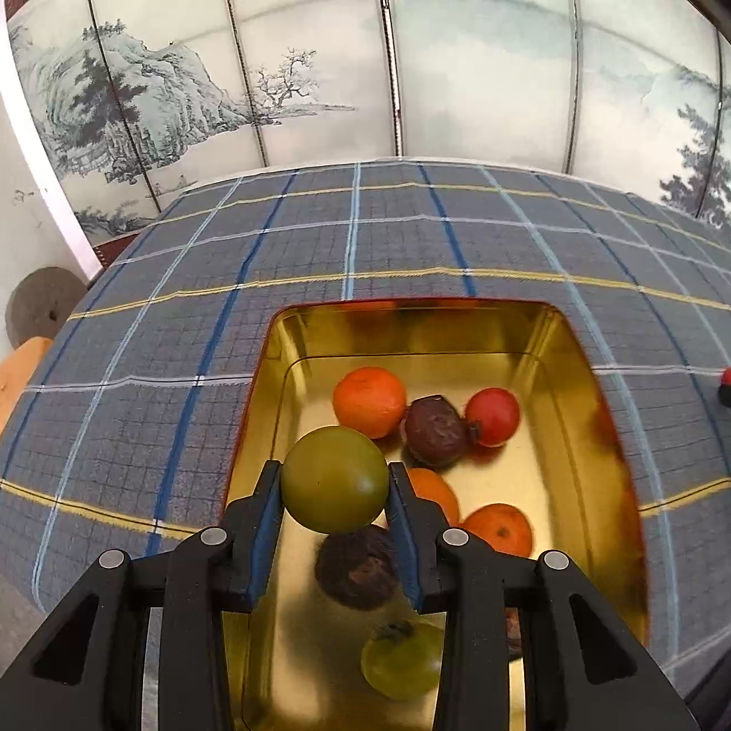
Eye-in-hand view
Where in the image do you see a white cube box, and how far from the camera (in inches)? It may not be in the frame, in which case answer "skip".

skip

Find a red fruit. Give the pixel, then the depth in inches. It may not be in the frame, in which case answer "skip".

<494, 416>, 6.4 in

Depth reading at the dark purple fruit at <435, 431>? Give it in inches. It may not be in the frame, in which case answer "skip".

6.4 in

